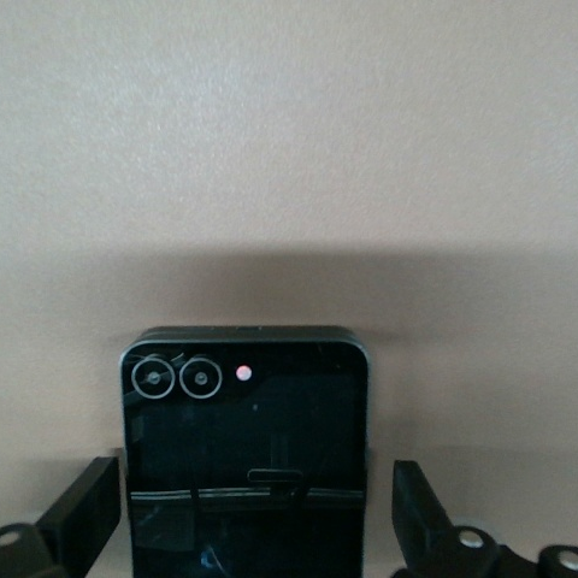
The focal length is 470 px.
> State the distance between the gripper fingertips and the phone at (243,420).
4.2 centimetres
